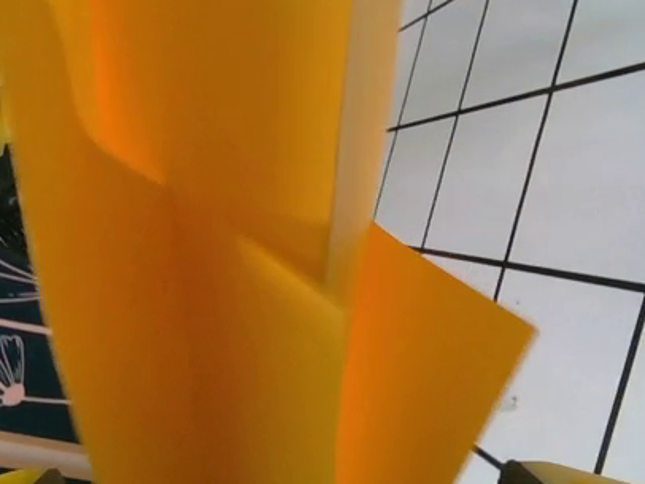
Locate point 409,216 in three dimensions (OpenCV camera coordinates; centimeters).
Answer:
(6.5, -1.9, 48.6)

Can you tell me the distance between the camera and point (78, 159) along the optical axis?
6.0 cm

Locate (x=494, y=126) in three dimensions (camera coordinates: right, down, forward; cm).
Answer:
(10.7, -7.2, 40.5)

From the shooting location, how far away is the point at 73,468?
0.702m

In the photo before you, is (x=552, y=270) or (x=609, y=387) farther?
(x=552, y=270)

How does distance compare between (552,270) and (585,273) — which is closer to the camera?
(585,273)

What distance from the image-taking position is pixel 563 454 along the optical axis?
0.282 metres

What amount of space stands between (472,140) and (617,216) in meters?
0.151

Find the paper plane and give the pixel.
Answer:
(220,276)

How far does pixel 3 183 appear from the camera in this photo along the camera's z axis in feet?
0.454

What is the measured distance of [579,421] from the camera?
0.280 m

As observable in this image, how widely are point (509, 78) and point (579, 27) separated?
58mm

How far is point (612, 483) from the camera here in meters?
0.082

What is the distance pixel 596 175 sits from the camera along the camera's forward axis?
31.0 cm

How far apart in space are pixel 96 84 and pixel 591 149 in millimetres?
302

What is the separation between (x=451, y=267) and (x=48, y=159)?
0.367m

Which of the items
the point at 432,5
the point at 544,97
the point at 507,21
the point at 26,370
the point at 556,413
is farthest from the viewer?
the point at 26,370

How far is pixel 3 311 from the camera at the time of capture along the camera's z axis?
0.687 m
